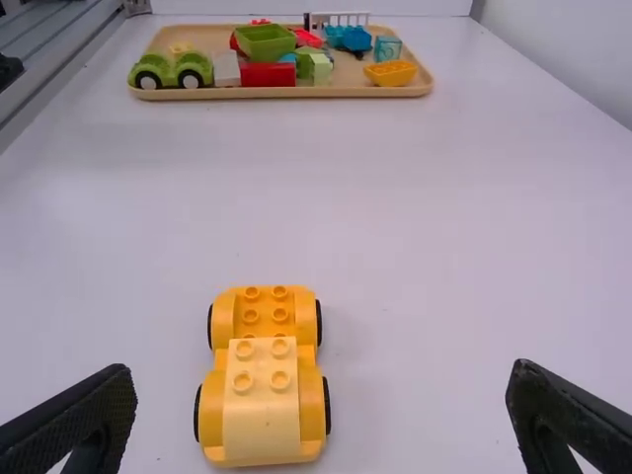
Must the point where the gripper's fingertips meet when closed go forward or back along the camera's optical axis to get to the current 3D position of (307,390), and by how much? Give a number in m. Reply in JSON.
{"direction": "forward", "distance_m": 0.078}

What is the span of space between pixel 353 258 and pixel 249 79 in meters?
0.286

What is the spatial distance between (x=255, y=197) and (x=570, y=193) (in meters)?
0.280

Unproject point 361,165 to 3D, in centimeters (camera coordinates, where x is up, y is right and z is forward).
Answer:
(7.2, 4.2, 36.6)

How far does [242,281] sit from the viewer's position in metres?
0.259

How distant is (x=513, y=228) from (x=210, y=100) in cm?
35.8

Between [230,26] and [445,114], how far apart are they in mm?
416

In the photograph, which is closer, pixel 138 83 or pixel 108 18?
pixel 138 83

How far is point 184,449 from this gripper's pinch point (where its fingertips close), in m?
0.127

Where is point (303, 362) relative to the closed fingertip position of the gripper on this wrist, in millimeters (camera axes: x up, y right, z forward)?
(-24, -7, 94)

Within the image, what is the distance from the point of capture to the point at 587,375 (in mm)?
218

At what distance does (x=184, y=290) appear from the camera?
252 millimetres

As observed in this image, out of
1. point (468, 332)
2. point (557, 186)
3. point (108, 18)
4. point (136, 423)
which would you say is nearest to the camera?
point (136, 423)

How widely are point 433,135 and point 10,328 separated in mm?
393

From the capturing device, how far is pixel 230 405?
16.3 centimetres

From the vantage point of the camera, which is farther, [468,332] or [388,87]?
[388,87]

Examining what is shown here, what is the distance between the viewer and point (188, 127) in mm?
408

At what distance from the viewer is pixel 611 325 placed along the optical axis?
0.243 m

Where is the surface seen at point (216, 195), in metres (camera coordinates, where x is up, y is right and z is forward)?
(0.039, -0.085, 0.327)

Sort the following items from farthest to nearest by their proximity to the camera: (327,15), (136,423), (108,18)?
(108,18), (327,15), (136,423)

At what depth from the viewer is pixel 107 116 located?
422 mm

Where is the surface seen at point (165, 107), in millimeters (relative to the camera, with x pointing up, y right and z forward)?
(154, -174, 442)

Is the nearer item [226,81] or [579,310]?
[579,310]

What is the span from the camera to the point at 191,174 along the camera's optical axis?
34.7 cm

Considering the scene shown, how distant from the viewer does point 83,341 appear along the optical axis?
0.224 metres

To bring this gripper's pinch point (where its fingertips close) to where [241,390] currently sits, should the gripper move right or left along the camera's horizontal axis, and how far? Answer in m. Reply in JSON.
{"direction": "left", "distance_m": 0.033}

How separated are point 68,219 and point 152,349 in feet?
0.486
